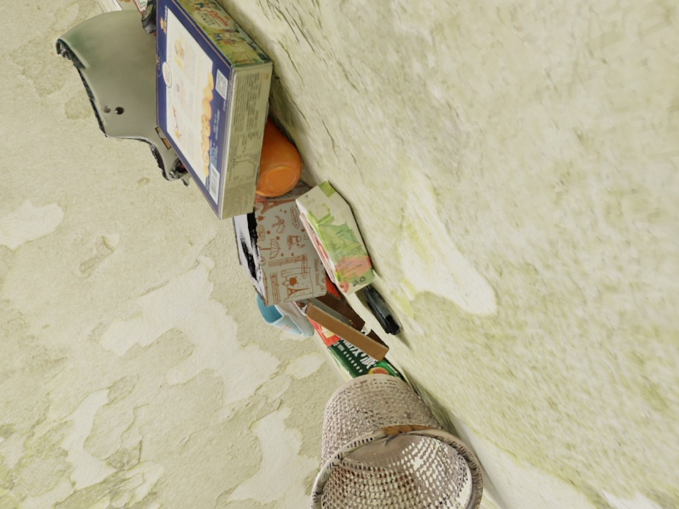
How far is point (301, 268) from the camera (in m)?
0.795
